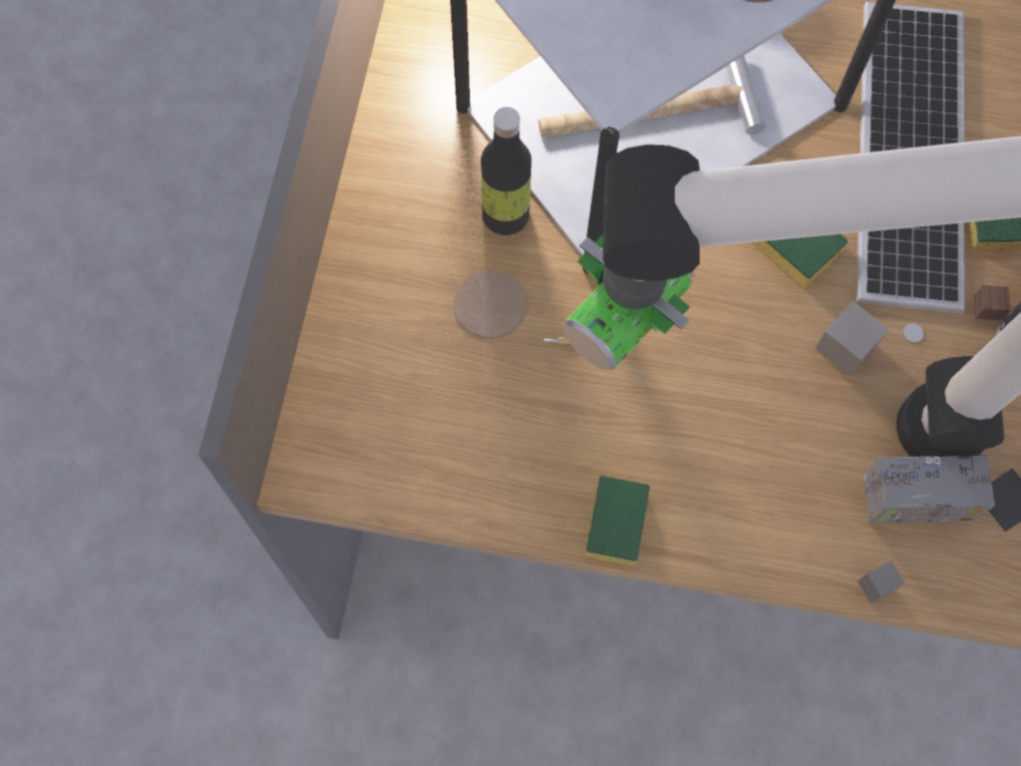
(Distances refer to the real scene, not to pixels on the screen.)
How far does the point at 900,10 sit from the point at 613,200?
0.890m

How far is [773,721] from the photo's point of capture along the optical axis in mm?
2386

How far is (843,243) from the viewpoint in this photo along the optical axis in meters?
1.680

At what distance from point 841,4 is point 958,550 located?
2.458ft

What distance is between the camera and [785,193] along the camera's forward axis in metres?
1.079

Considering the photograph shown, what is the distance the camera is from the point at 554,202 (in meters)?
1.722

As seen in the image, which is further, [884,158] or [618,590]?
[618,590]

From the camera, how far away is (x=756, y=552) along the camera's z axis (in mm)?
1581

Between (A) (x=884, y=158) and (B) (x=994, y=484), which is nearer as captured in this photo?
(A) (x=884, y=158)

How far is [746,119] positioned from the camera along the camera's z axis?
174.1 centimetres

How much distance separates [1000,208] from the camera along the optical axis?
104.4cm

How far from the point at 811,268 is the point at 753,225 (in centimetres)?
59.9

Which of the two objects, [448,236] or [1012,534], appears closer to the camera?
[1012,534]

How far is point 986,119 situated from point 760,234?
82.6 centimetres

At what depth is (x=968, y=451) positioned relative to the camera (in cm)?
156.6

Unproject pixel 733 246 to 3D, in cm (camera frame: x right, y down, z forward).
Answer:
(27.9, -17.0, 171.3)

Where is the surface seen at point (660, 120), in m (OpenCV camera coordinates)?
(0.193, -0.338, 1.764)
